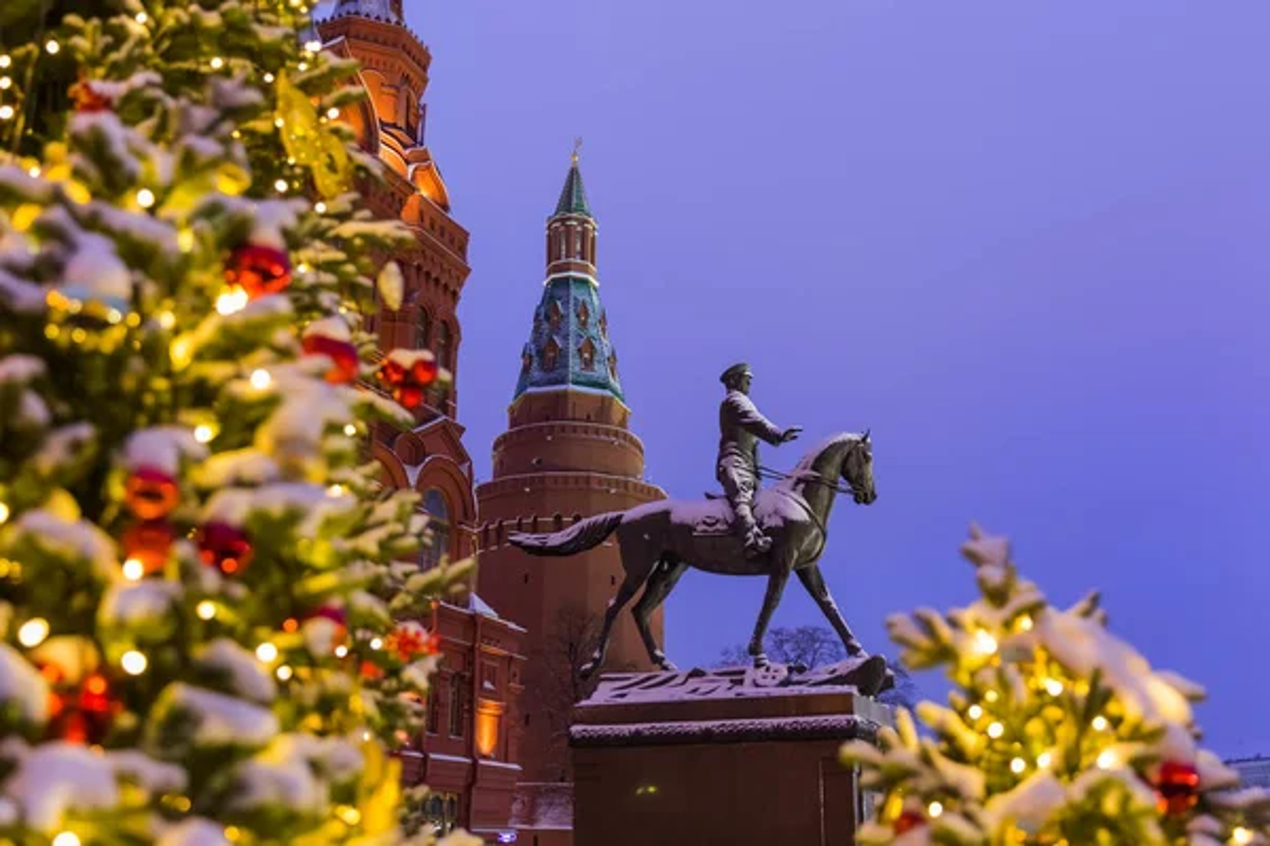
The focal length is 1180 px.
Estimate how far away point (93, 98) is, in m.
4.459
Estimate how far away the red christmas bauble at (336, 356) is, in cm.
456.6
